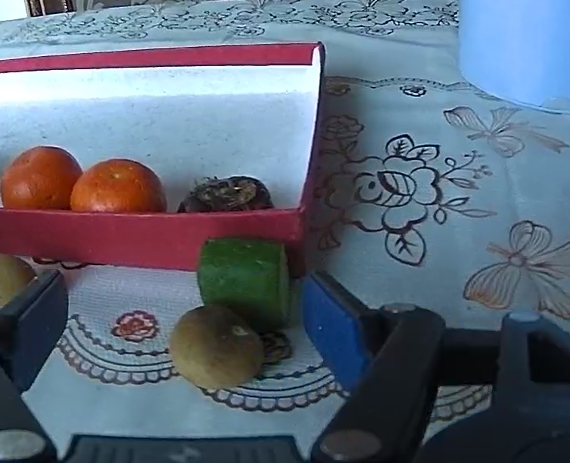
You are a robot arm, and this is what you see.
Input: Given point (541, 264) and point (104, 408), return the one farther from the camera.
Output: Point (541, 264)
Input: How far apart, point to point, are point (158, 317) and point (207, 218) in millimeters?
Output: 44 millimetres
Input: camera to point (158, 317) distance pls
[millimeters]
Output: 222 millimetres
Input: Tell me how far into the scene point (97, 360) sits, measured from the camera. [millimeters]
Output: 204 millimetres
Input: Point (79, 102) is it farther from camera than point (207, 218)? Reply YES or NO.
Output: YES
